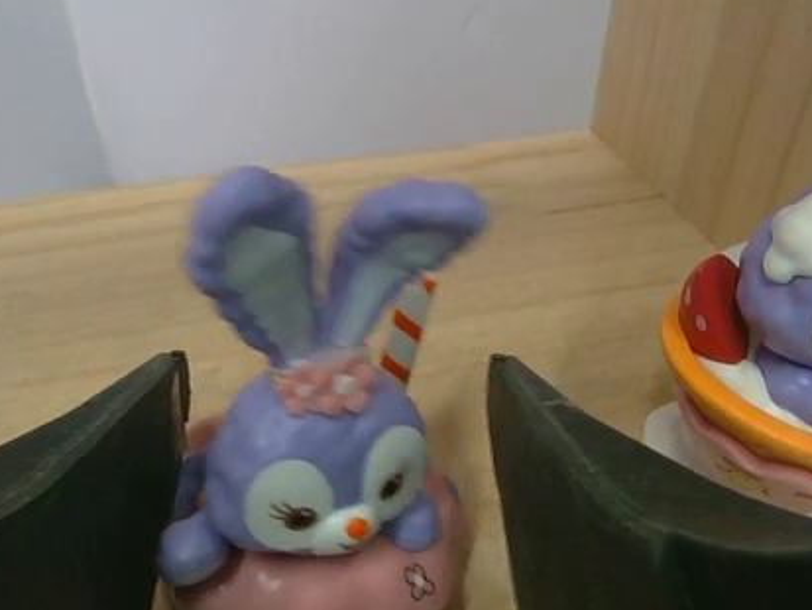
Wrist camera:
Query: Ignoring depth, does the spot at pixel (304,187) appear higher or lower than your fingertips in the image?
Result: Higher.
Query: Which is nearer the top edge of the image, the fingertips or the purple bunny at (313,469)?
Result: The fingertips.
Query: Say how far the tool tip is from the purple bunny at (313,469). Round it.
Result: About 4 cm.
